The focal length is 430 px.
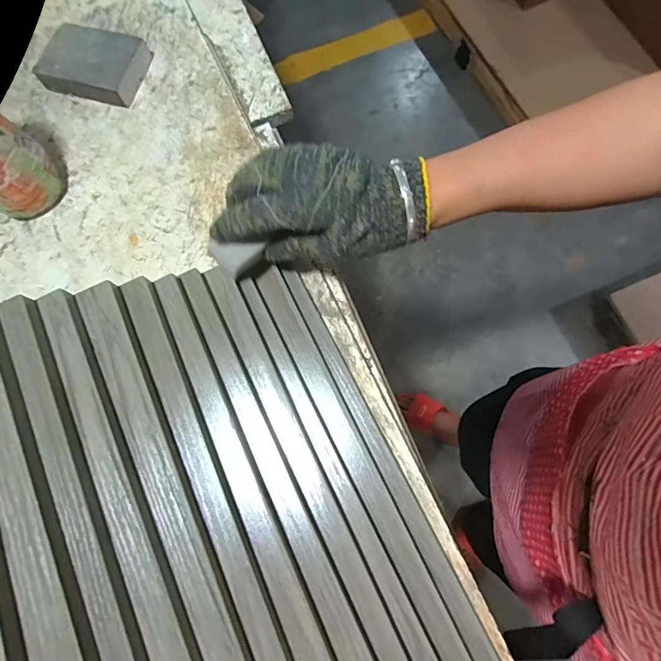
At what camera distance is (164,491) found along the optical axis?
257 millimetres

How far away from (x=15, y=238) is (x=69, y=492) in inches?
12.08

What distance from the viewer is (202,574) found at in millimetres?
247

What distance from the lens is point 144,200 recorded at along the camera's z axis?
42.4cm

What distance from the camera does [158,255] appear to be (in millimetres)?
407

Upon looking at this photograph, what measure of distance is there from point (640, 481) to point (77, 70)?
1.900 feet

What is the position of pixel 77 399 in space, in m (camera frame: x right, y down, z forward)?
(-0.155, 0.042, 0.262)

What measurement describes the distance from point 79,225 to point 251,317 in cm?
22.2

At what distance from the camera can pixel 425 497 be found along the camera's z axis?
0.341 meters

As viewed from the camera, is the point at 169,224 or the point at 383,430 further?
the point at 169,224

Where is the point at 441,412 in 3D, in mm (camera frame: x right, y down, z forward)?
(317, 235, 1218)

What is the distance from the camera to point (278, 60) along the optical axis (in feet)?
5.579

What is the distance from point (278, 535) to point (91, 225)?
0.343 meters

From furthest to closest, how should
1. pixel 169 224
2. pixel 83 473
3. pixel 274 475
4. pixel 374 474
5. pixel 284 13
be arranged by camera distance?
pixel 284 13, pixel 169 224, pixel 374 474, pixel 274 475, pixel 83 473

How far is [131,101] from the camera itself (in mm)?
450

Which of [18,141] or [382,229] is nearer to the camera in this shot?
[382,229]

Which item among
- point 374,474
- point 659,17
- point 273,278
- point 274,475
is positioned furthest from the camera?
point 659,17

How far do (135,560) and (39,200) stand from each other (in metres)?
0.349

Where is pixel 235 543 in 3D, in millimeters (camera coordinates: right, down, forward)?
(-58, 131, 262)

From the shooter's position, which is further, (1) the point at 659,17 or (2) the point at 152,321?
(1) the point at 659,17

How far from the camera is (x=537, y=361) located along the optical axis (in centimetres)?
133.1

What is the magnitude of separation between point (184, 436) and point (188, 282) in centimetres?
12.1

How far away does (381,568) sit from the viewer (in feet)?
0.973
